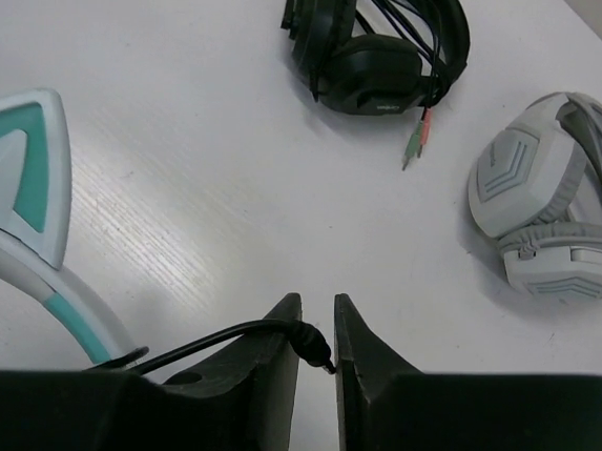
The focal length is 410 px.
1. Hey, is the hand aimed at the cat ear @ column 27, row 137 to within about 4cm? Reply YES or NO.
NO
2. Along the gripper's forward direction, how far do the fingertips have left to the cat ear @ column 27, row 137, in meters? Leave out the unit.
0.016
